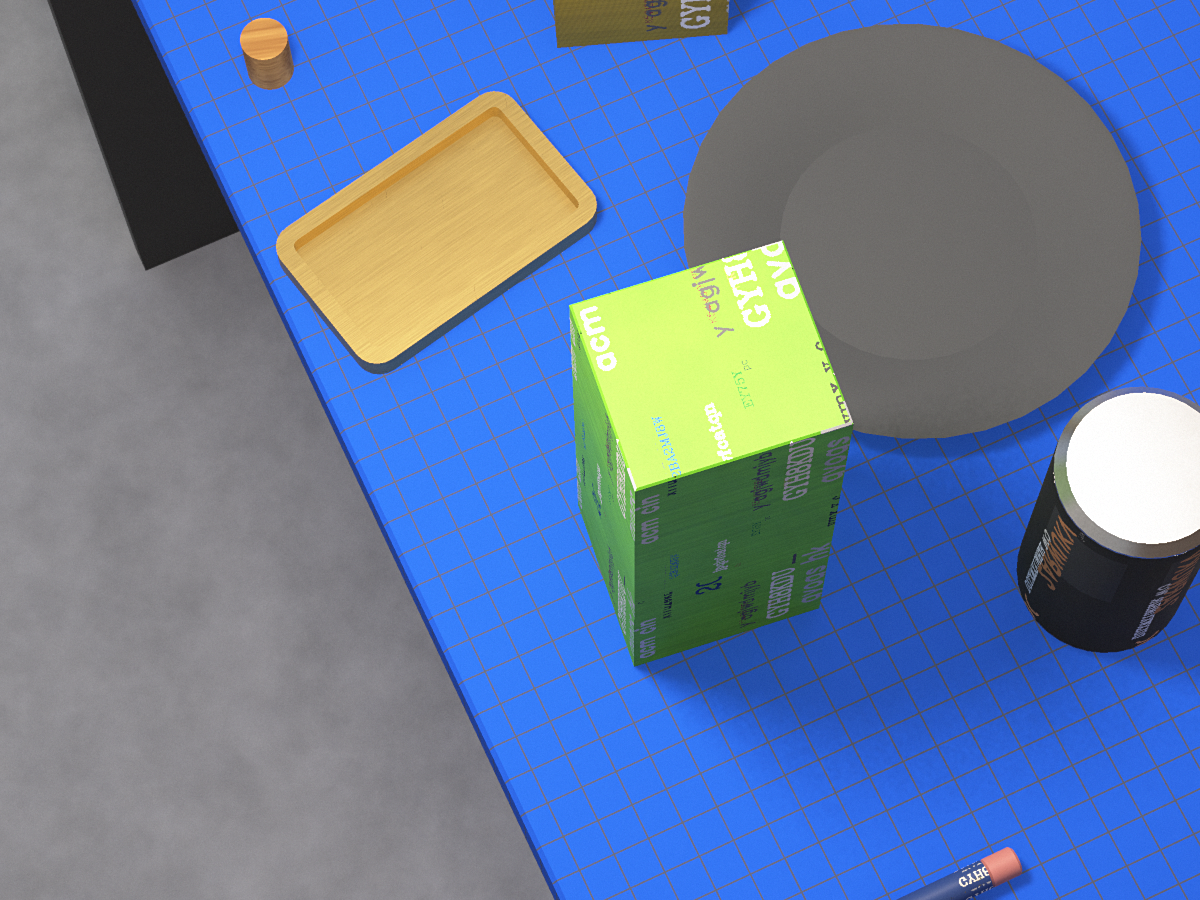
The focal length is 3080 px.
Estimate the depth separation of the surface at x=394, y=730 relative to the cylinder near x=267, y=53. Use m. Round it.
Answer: The gap is 0.9 m.
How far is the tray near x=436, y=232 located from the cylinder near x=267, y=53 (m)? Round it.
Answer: Roughly 0.1 m in a straight line.
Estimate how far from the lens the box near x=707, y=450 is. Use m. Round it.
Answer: I'd estimate 1.0 m.
